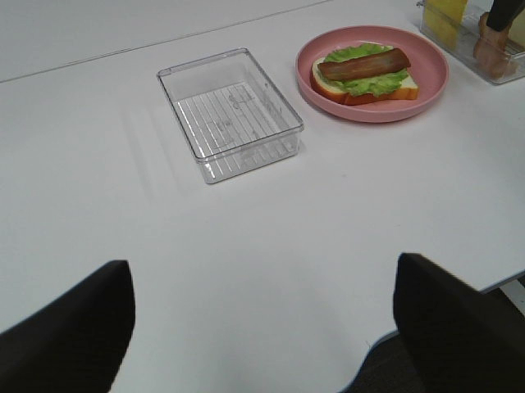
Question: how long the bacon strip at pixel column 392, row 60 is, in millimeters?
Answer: 123 mm

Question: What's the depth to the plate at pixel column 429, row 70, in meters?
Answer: 0.582 m

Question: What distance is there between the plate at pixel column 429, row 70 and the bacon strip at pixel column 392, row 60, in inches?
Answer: 2.4 in

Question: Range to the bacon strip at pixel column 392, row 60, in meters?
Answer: 0.564 m

